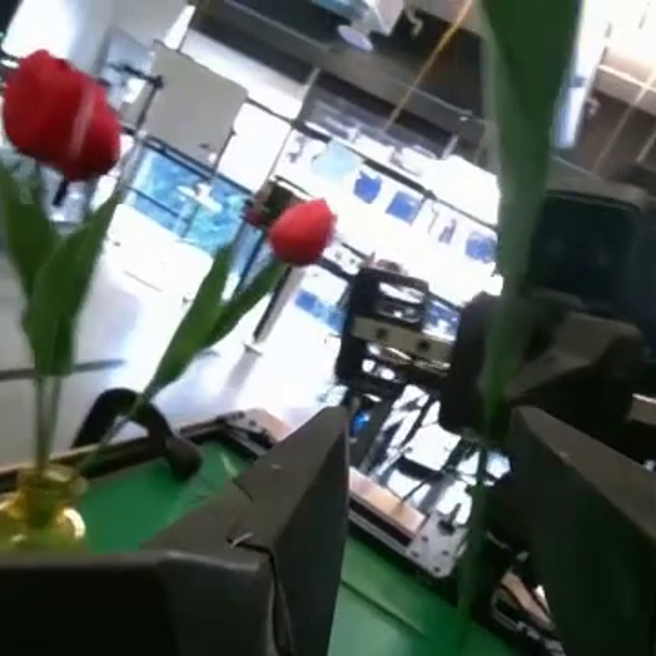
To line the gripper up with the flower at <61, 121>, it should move 0.149 meters to the left and 0.056 meters up.
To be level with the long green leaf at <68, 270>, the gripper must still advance 0.179 meters.
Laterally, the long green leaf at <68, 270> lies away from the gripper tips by 0.159 meters to the left.
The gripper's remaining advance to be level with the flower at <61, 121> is 0.176 meters.
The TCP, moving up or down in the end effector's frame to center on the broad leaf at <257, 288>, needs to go 0.037 meters down.
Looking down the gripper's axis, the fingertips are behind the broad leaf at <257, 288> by 0.235 meters.
